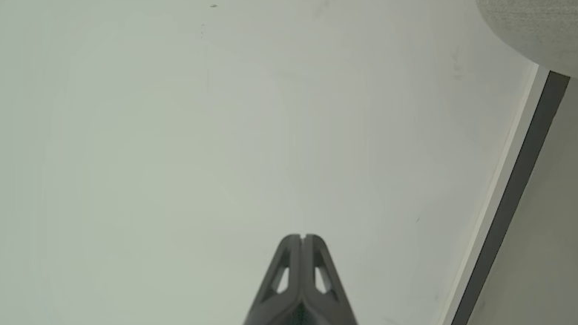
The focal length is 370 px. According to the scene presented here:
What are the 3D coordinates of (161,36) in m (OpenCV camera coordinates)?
(-0.190, -0.185, 0.589)

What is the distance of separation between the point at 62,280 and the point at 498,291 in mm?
919

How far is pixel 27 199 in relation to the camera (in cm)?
67.1

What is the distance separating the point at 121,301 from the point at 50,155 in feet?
1.096

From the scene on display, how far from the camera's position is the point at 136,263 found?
2.398 ft

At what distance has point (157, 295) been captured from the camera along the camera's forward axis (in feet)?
2.500

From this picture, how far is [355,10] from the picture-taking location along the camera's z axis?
0.583 metres

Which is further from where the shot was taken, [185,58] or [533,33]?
[185,58]

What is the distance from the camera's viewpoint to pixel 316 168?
26.34 inches

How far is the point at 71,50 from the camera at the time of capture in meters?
0.591

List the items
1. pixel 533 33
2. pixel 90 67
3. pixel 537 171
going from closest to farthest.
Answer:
1. pixel 533 33
2. pixel 90 67
3. pixel 537 171

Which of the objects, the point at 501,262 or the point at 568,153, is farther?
the point at 501,262

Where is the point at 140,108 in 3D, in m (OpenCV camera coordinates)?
(-0.241, -0.085, 0.625)

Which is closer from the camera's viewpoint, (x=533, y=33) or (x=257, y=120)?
(x=533, y=33)

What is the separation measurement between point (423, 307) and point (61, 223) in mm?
785

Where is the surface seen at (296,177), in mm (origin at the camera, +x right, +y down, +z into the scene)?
(13, 28, 676)

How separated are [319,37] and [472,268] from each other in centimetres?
57.1

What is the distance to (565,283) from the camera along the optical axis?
22.11 inches

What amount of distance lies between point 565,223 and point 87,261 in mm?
894

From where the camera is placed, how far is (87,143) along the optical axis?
64.1 cm

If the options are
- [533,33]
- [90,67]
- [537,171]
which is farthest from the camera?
[537,171]

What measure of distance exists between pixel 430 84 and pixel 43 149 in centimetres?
66.1

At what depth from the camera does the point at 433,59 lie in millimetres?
610
